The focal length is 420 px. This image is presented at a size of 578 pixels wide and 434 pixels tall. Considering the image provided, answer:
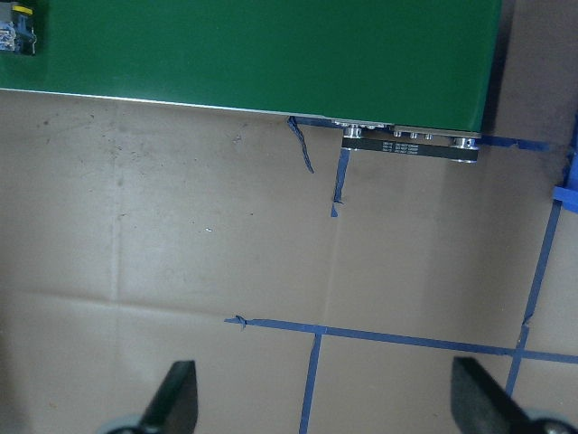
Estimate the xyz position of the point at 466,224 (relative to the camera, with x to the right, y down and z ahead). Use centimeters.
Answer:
(19.4, 0.8, 46.5)

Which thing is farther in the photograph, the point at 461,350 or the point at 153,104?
the point at 461,350

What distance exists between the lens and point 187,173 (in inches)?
18.31

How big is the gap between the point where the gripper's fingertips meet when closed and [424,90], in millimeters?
291

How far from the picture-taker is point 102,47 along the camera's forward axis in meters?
0.374

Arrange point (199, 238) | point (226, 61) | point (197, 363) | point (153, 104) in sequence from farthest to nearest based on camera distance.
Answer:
point (197, 363)
point (199, 238)
point (153, 104)
point (226, 61)

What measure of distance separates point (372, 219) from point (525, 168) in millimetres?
170

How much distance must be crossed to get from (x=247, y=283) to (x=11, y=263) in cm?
28.3

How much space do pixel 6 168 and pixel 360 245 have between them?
0.409 meters

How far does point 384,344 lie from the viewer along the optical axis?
1.635 feet

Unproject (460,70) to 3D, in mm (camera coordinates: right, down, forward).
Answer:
(148, -128, 368)

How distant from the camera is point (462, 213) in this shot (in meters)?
0.462

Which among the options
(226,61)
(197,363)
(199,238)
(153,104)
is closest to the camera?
(226,61)

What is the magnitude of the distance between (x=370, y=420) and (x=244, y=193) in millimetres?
321

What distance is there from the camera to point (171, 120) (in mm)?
454

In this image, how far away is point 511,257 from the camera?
47.0 centimetres

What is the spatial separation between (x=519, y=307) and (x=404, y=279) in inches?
5.42

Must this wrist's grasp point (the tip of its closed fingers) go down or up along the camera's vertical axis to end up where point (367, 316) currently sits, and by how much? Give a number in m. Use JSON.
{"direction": "down", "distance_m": 0.058}

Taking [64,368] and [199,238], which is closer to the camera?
[199,238]

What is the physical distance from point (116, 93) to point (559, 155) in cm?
45.1

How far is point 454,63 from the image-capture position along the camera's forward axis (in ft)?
1.204

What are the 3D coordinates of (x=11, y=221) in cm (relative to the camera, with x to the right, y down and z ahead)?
(-32.4, 0.6, 48.5)

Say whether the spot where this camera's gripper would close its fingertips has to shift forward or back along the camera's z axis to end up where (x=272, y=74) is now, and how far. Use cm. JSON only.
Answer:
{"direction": "forward", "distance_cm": 21.3}

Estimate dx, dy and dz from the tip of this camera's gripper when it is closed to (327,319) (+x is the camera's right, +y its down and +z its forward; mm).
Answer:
(31, 63, 335)

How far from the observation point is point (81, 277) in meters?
0.496

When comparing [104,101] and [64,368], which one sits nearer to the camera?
[104,101]

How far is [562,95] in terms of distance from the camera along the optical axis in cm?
43.2
